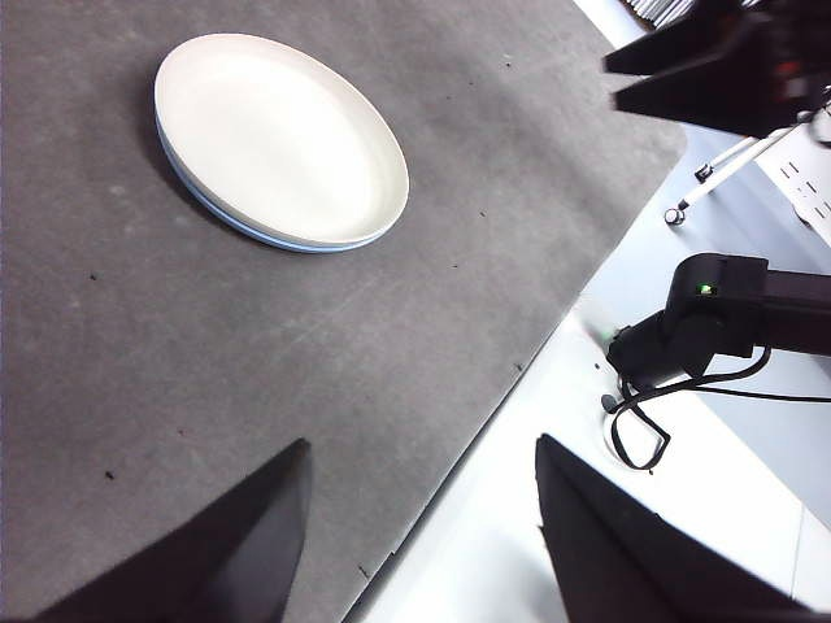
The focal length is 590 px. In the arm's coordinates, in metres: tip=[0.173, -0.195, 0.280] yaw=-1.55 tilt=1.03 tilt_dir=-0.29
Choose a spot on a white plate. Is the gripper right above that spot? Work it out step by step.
White plate: at (273, 139)
Going straight down, the gripper lands at: (211, 615)
Offset right in the image: about -0.021 m, ignoring height (the point only appears right of the landing spot because of the viewpoint)
Offset up in the image: about 0.346 m
Image right, in the arm's axes = (cos(yaw), sin(yaw)) = (cos(-1.55), sin(-1.55)) = (0.021, -1.000)
Image up, in the arm's axes = (-sin(yaw), cos(yaw)) = (1.000, 0.021)
Move = offset right * image right + offset up * image up = -0.021 * (0.021, -1.000) + 0.346 * (1.000, 0.021) = (0.346, 0.028) m
Target = tip + move = (0.173, -0.195) + (0.346, 0.028) = (0.519, -0.167) m
Length of the move = sqrt(0.346^2 + 0.028^2) = 0.347 m
Lined up (within 0.02 m)? 0.347 >= 0.02, so no
